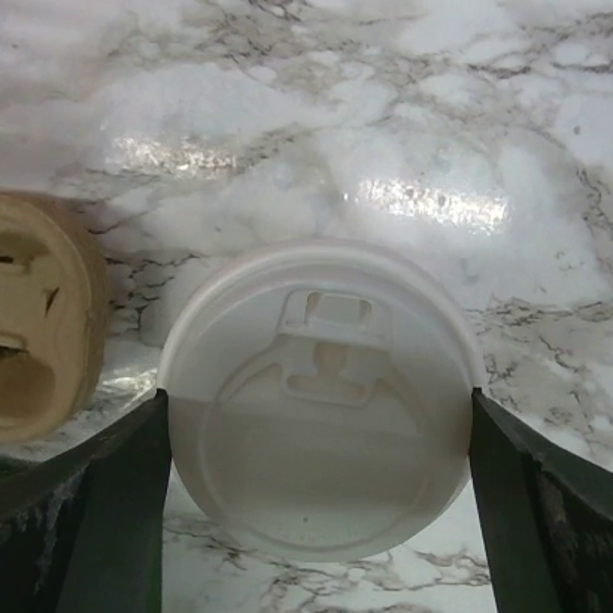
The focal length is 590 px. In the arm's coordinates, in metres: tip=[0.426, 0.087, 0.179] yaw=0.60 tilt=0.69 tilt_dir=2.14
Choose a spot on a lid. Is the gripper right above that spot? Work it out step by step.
Lid: at (319, 367)
Going straight down, the gripper lands at: (321, 410)
Offset right in the image ≈ -0.001 m
Offset up in the image ≈ 0.011 m
Image right, in the arm's axes = (cos(yaw), sin(yaw)) = (cos(0.60), sin(0.60)) = (0.825, 0.565)
Image up, in the arm's axes = (-sin(yaw), cos(yaw)) = (-0.565, 0.825)
Move = offset right × image right + offset up × image up = -0.001 × (0.825, 0.565) + 0.011 × (-0.565, 0.825) = (-0.007, 0.009) m
Goal = tip + move = (0.426, 0.087) + (-0.007, 0.009) = (0.419, 0.096) m
Distance to move = √((-0.007)² + 0.009²) = 0.011 m
Lined up (within 0.02 m)? 0.011 < 0.02, so yes
